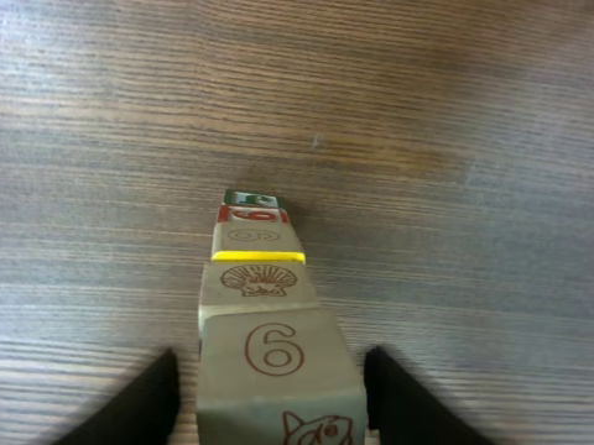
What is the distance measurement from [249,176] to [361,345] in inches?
4.96

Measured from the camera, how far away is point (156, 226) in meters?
0.210

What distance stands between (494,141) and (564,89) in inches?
1.75

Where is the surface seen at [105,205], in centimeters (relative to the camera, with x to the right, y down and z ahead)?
(-9.9, -0.9, 20.3)

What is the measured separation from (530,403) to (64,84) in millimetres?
345

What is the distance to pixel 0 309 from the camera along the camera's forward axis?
212mm

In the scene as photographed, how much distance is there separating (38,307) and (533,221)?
0.937 ft

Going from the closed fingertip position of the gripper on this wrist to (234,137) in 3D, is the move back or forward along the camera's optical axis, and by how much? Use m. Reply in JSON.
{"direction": "forward", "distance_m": 0.107}

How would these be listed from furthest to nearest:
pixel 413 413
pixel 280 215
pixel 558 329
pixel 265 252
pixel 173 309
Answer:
pixel 558 329, pixel 173 309, pixel 280 215, pixel 265 252, pixel 413 413

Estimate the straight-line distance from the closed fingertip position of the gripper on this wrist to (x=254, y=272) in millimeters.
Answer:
27

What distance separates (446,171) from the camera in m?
0.222

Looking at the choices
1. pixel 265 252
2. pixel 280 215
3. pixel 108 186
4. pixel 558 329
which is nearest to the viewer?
pixel 265 252

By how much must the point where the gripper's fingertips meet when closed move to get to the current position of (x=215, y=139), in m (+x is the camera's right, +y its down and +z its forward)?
(-0.036, -0.076, 0.106)

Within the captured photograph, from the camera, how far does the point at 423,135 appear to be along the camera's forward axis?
0.215 metres

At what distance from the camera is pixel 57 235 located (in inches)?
8.05

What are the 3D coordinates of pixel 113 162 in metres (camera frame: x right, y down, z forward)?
(-0.093, -0.030, 0.197)

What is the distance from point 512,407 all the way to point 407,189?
179 millimetres

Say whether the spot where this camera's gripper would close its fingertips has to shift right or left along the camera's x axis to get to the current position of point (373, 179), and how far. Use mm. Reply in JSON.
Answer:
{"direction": "right", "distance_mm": 46}

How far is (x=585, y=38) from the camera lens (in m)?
0.211

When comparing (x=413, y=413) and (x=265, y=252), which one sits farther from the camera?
(x=265, y=252)

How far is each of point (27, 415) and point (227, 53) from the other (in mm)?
241

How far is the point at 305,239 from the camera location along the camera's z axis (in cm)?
22.3

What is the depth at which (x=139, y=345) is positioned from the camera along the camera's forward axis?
23.0cm

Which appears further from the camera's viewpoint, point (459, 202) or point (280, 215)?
point (459, 202)

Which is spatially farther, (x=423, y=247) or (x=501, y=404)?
(x=501, y=404)

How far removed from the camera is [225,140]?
0.662 feet

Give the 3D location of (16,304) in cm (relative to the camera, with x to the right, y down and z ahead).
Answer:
(-15.5, 4.5, 21.3)
